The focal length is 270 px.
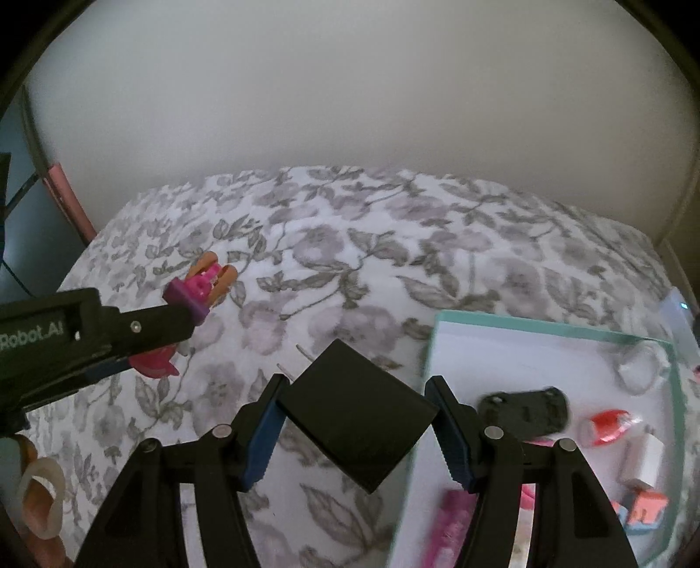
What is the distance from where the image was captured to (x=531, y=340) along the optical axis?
7.26 inches

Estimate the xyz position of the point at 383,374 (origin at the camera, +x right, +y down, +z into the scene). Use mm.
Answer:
(10, 24, 96)

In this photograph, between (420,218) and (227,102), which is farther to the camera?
(227,102)

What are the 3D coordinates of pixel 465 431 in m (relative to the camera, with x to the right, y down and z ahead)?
(0.036, 0.040, 0.076)

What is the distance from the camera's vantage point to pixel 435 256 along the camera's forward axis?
24.7 cm

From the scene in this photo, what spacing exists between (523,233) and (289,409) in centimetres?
31.0

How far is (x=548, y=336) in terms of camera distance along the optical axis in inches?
6.95

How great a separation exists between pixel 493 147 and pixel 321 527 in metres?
0.495

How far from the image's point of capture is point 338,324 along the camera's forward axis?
0.225m

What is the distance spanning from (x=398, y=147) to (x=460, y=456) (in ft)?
1.408

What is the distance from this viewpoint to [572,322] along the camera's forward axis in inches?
7.73

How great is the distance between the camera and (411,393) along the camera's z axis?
0.301 ft

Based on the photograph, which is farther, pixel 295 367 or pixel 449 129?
pixel 449 129

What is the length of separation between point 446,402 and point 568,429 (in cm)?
15.0

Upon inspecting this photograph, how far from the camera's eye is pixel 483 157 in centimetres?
33.9

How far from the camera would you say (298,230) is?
30.1 centimetres

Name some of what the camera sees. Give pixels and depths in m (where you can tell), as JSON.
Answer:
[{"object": "pink tube", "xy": [451, 524], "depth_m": 0.117}, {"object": "black square box", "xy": [357, 413], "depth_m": 0.088}, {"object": "white charger", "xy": [641, 461]}, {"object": "teal-rimmed white tray", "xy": [438, 350]}, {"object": "black toy car", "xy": [523, 411], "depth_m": 0.138}]

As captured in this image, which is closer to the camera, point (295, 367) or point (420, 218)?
point (295, 367)
